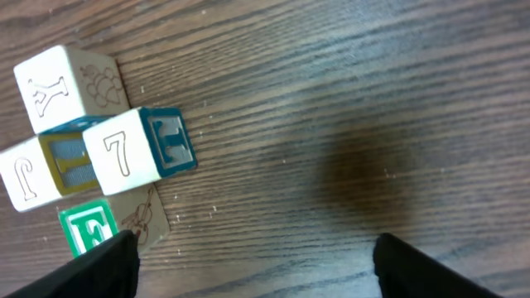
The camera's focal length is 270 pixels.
Give me the in-plane correction for aiming the gripper at the cream cube at (69, 79). Report lengths in cm. Round it. Don't use digits. eight centimetres left, five centimetres up
Tell me if the letter block at (138, 144) is further right than the fingers. no
fingertips to the cream cube at (69, 79), forward component along the gripper's pointing direction only, in cm? Round it. Don't use digits. four centimetres
Please estimate how far the letter block at (138, 144) lies ahead of the gripper tips along its pointing axis. Report lengths in cm. Round it. Don't use digits. two centimetres
End effector frame, image vertical: up or down toward the letter block at (138, 144)? up
